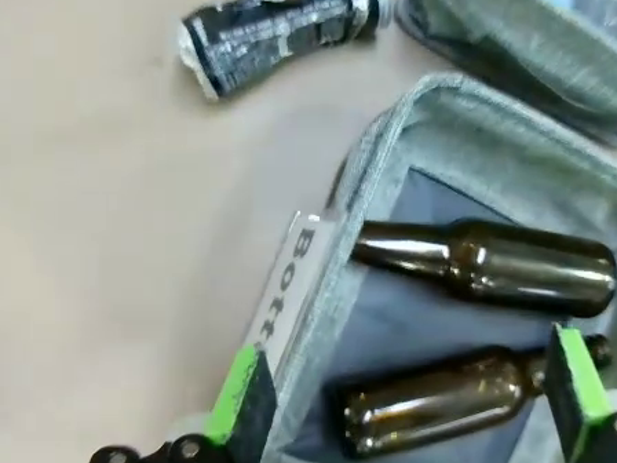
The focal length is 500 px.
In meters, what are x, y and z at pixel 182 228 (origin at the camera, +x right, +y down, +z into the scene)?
(-0.083, -0.002, 0.322)

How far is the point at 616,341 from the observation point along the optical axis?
12.20 inches

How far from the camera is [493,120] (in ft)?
0.90

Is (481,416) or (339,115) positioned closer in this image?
(481,416)

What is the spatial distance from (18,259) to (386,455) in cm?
28.0

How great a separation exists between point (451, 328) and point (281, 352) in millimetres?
131

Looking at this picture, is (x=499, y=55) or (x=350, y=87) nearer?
(x=499, y=55)

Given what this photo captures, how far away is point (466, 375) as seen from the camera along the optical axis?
28.4 cm

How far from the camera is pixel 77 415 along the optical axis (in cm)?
31.0

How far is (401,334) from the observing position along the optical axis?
1.064 ft

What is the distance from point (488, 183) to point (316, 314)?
0.17 meters

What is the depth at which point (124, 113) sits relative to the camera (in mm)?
323

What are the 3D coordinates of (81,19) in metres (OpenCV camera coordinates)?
(-0.170, -0.156, 0.323)

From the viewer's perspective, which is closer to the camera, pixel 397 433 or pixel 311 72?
pixel 397 433

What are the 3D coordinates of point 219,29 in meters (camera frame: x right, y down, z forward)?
(-0.054, -0.120, 0.279)

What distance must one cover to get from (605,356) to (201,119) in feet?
1.06

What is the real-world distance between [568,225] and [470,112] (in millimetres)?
127

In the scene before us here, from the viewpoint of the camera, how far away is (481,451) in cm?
32.2

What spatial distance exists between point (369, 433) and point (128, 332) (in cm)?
16.9

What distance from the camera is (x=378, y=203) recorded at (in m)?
0.32

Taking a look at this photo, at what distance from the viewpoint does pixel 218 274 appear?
12.69 inches
